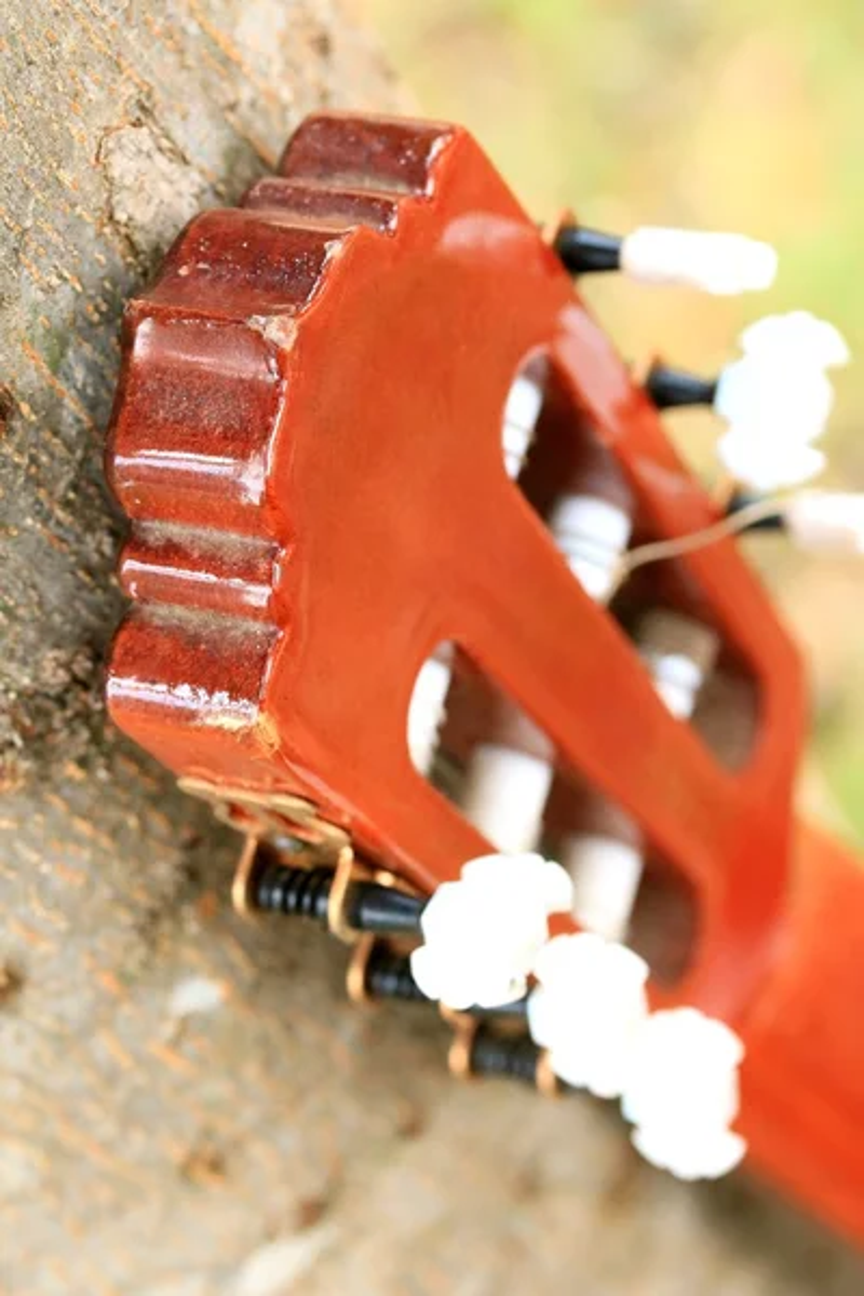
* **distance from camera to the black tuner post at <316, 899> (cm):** 26.7
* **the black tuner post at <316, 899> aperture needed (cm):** 0.6
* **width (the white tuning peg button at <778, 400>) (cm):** 1.4
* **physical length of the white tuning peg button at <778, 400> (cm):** 2.3
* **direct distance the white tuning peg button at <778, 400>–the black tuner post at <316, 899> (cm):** 8.4
